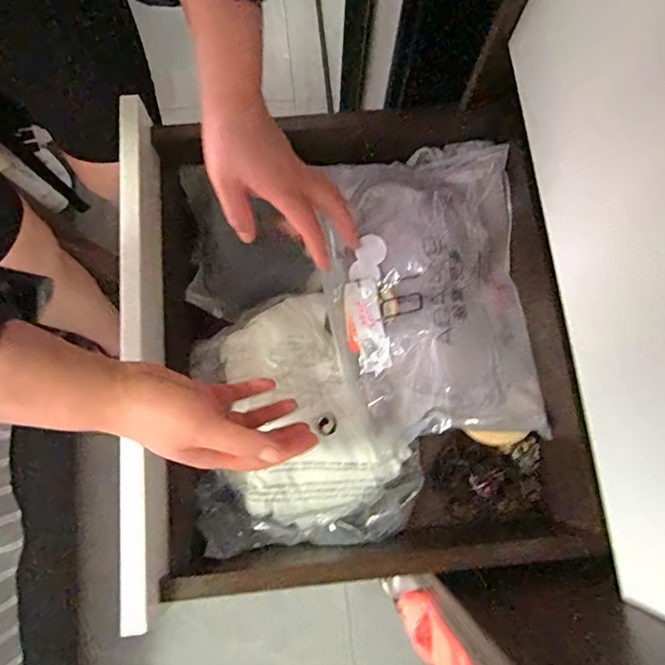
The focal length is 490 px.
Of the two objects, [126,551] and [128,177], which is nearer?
[126,551]

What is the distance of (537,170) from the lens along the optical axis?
0.431 meters

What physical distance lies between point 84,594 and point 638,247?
3.626ft

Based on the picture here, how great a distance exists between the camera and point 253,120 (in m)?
0.382

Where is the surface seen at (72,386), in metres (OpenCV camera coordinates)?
(-0.157, 0.033, 0.297)

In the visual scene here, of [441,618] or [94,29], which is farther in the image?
[94,29]

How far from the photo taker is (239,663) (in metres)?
0.966

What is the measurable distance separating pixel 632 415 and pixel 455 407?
0.194m

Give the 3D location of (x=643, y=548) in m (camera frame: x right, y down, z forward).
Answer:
(0.205, 0.142, 0.323)

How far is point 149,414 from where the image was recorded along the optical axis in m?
0.309

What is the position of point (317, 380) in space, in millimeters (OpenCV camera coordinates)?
(-16, 52, 523)

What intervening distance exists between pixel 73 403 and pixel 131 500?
0.133 meters

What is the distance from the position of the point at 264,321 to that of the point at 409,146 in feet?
0.899

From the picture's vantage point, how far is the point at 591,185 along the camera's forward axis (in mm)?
362

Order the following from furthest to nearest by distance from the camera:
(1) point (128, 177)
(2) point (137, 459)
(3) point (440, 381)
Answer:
1. (3) point (440, 381)
2. (1) point (128, 177)
3. (2) point (137, 459)

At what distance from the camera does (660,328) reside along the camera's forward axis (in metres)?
0.302

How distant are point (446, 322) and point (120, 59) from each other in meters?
0.514

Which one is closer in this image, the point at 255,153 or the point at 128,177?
the point at 255,153

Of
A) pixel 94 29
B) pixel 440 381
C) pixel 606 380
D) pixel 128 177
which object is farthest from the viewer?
pixel 94 29

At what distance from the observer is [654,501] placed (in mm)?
313

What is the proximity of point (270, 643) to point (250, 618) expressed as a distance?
0.205 ft

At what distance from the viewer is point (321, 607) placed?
41.38 inches

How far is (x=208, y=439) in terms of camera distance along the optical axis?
31.9 cm
